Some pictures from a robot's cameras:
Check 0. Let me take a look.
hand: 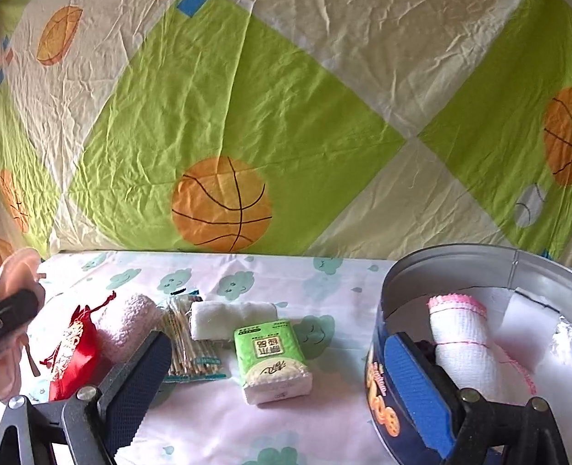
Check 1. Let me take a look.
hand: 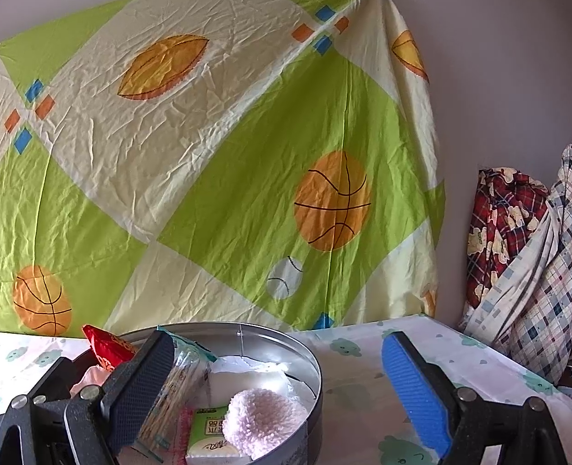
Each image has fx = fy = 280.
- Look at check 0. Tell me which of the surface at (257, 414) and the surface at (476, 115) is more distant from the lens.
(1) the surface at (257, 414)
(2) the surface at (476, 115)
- 2
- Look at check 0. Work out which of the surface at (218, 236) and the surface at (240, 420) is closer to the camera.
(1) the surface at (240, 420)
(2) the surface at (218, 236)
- 1
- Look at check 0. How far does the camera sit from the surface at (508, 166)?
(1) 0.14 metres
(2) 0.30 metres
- 2
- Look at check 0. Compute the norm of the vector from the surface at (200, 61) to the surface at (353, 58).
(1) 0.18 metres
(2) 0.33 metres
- 1
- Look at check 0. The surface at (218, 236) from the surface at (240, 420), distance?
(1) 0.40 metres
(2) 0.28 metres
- 2
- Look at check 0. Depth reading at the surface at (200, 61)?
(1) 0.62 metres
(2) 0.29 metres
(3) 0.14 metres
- 2
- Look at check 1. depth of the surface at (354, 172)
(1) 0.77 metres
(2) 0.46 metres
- 2
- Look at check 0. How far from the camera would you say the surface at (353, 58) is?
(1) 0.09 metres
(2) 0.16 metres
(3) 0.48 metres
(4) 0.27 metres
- 4
